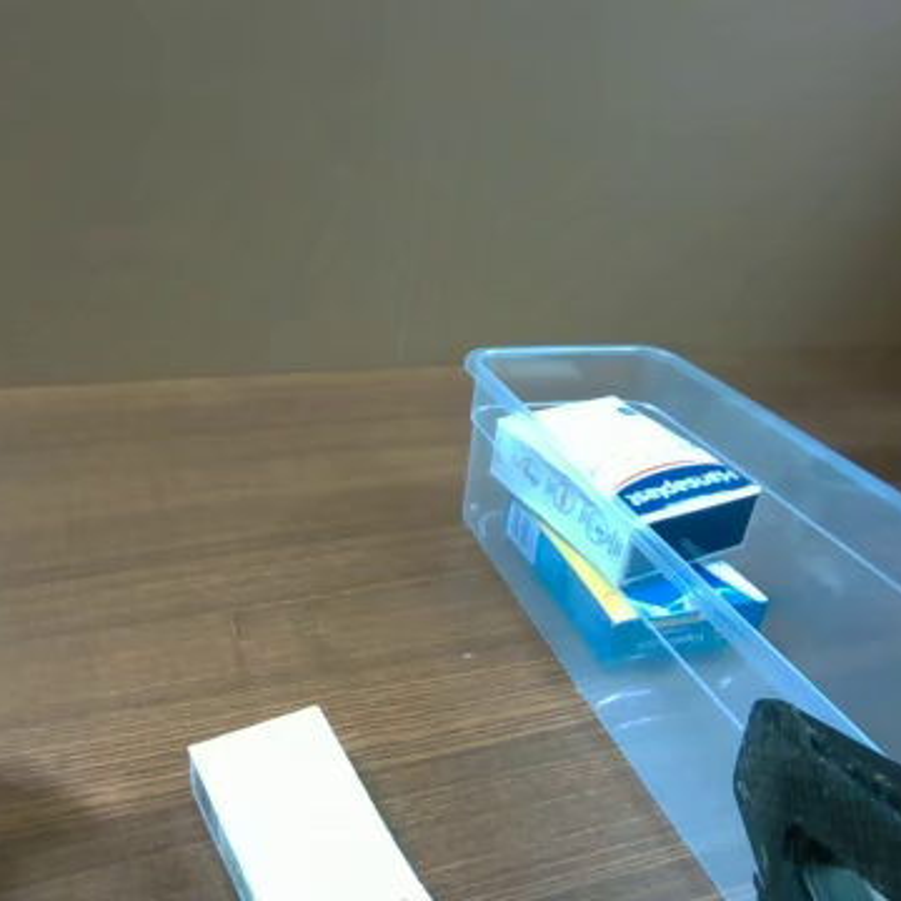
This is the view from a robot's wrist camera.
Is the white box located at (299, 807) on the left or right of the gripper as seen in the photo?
That's left.
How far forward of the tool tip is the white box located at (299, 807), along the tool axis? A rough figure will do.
12 centimetres ahead.
